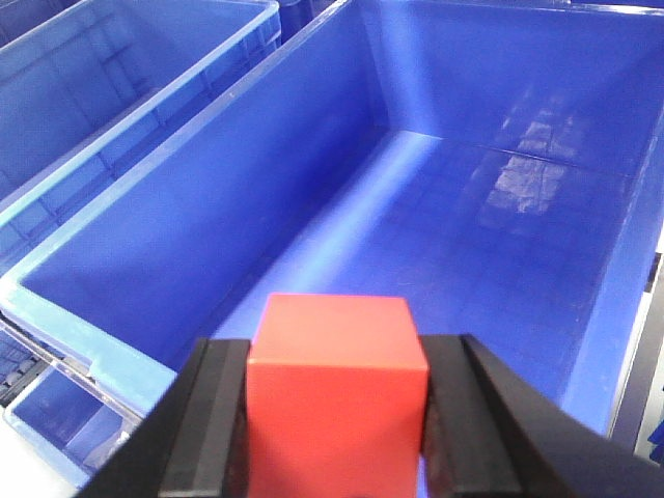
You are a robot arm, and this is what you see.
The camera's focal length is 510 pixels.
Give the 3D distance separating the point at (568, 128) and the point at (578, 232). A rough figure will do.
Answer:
roughly 5 inches
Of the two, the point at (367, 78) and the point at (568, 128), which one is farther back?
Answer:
the point at (367, 78)
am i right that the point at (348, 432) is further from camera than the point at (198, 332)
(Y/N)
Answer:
N
